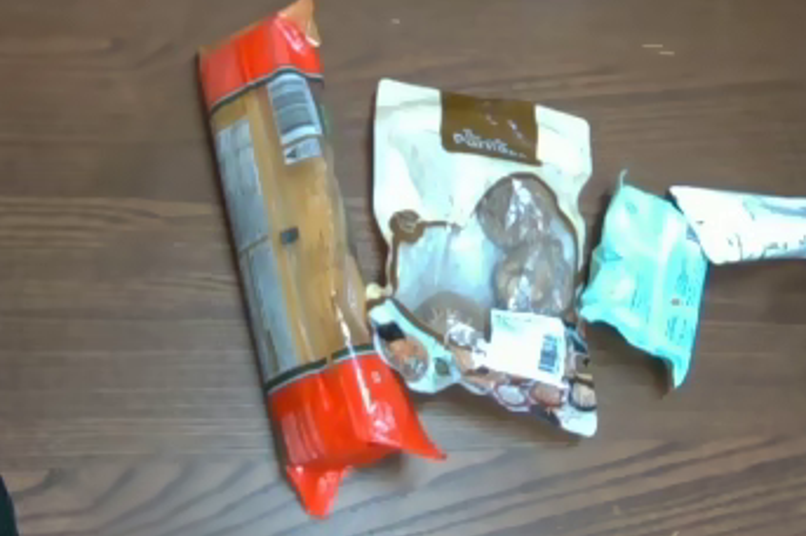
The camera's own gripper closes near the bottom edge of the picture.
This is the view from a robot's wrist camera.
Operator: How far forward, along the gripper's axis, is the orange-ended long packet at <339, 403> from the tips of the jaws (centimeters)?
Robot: The forward distance from the fingertips along the gripper's pointing direction to the orange-ended long packet at <339, 403> is 24.3 cm.
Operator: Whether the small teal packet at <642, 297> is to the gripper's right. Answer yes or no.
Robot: Yes.
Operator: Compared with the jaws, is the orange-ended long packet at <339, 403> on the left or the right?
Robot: To line up with the orange-ended long packet at <339, 403>, the gripper must shift left.
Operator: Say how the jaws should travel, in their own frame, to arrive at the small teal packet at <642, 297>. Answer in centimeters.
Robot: In the end effector's own frame, reaching the small teal packet at <642, 297> takes a move of 15.0 cm right, 16.7 cm down and 34.3 cm forward.
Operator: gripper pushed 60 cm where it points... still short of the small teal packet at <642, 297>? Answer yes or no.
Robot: No.
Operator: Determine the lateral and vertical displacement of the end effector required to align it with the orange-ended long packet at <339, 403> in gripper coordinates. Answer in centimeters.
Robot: The in-plane displacement from the gripper axis to the orange-ended long packet at <339, 403> amounts to 3.2 cm left and 17.2 cm down.
